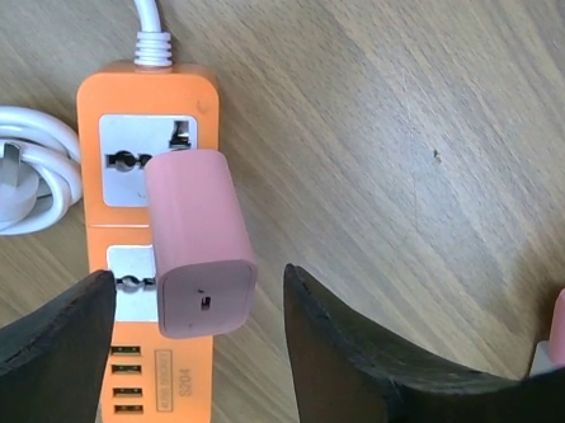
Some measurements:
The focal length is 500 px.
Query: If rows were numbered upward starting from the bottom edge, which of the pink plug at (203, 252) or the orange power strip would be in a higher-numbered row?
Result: The orange power strip
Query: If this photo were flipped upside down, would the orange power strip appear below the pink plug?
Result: Yes
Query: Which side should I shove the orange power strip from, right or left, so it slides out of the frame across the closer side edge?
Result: Right
